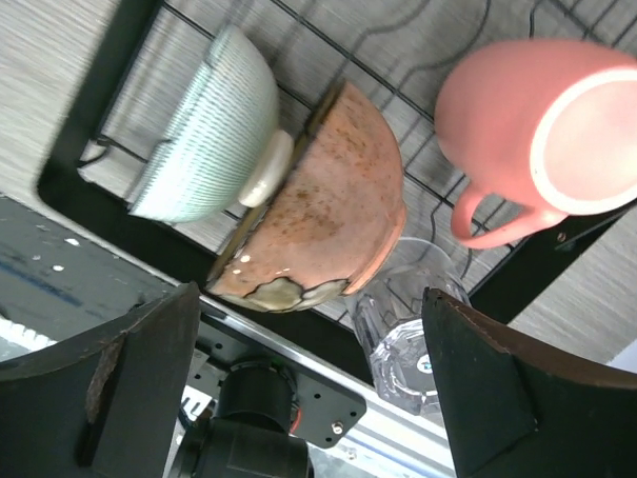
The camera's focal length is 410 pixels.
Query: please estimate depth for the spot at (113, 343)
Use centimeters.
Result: Approximately 9 cm.
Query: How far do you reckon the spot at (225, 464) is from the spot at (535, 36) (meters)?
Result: That's roughly 0.32 m.
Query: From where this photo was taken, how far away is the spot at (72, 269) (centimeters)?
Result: 33 cm from the camera.
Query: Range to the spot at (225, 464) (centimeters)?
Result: It's roughly 24 cm from the lens.
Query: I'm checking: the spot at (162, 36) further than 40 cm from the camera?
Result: no
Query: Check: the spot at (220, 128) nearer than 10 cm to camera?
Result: no
